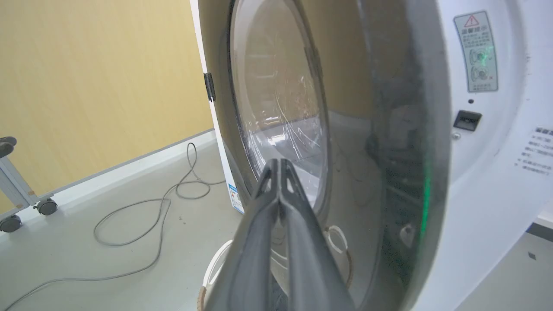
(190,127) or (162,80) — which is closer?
(162,80)

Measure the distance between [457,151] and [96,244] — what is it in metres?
0.952

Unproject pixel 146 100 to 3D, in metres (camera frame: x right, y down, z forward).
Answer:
(-0.577, -0.243, 0.924)

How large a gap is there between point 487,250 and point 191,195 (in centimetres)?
85.3

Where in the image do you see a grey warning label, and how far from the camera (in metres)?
(475, 52), 0.201 metres

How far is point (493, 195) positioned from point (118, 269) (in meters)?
0.844

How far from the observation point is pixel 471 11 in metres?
0.189

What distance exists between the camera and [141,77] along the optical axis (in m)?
0.879

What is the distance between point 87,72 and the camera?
747mm

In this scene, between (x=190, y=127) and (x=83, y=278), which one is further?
(x=190, y=127)

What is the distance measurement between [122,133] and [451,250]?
1.126 m

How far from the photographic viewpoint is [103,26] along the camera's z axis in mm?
737

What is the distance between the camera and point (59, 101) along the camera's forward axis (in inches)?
27.92

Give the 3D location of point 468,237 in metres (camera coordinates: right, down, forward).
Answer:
(0.257, 0.110, 0.269)

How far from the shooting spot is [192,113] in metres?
1.102

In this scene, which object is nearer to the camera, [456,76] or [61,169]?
[456,76]

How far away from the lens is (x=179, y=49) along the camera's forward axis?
0.952 metres

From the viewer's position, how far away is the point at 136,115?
91.2 centimetres
